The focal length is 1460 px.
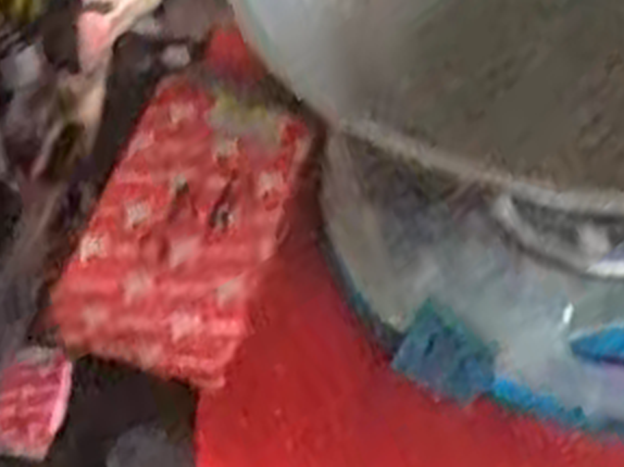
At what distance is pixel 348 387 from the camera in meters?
0.681

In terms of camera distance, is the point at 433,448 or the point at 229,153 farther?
the point at 229,153

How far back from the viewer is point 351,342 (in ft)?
2.243

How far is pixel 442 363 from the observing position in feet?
2.229

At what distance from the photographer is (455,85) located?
74.5 cm

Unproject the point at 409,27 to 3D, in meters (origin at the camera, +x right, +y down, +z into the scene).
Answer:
(0.049, -0.105, 0.753)

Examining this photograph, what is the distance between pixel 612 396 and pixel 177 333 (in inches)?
7.89

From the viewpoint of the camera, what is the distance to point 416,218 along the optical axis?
27.00 inches

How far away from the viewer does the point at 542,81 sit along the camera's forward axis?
0.756m

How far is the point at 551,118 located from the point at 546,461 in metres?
0.178

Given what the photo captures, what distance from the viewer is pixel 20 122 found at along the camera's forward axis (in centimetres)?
166.8

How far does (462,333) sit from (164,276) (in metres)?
0.141

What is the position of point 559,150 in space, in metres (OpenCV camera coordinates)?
(0.122, -0.041, 0.738)

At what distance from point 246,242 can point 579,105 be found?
0.182m

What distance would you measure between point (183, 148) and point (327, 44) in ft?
0.296

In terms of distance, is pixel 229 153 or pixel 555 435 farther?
pixel 229 153

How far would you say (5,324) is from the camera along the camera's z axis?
4.719 feet

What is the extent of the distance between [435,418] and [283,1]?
0.216m

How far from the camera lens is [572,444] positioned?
67.6cm

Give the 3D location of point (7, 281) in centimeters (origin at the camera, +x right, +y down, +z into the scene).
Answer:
(-30.0, 4.7, 142.4)
